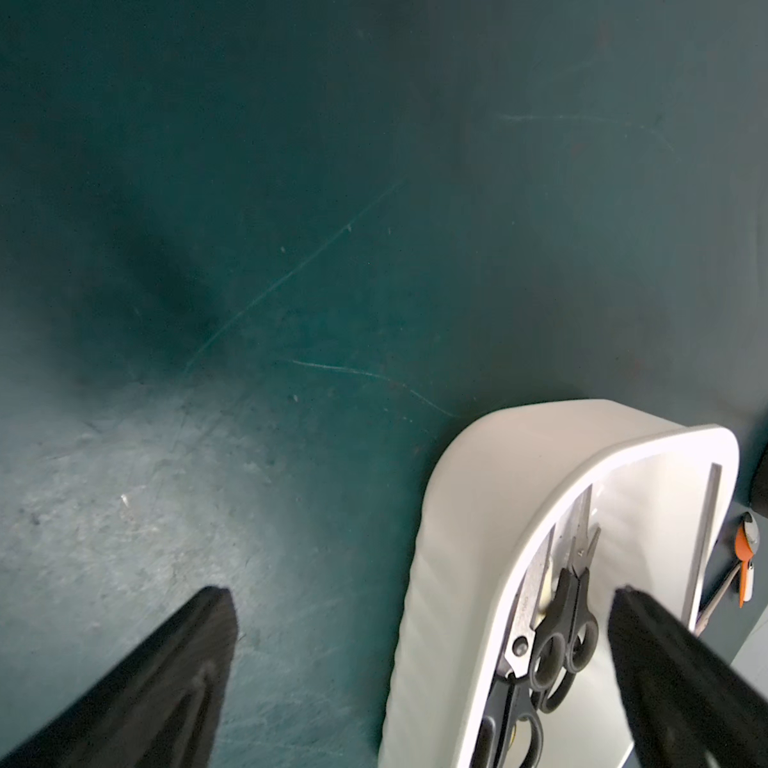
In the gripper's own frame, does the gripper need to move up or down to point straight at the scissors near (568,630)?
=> down
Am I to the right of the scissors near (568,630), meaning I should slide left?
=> no
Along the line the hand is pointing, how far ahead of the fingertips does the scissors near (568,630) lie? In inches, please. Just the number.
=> 3.7
